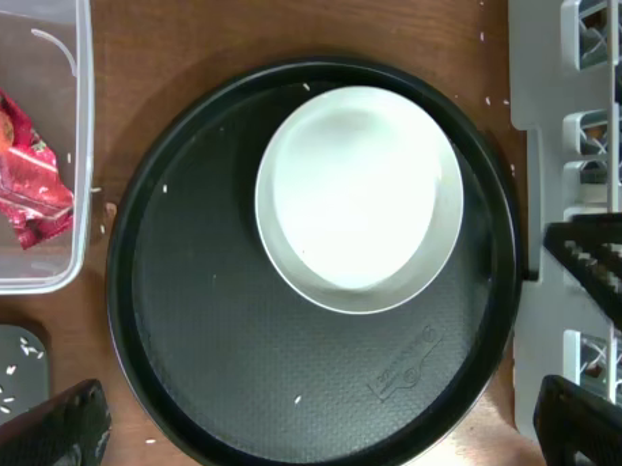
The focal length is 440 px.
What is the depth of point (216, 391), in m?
0.35
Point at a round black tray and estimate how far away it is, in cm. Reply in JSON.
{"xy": [299, 393], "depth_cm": 37.8}
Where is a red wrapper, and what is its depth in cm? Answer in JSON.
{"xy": [15, 175], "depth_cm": 29.3}
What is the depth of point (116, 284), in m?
0.31
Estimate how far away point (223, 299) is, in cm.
35.2
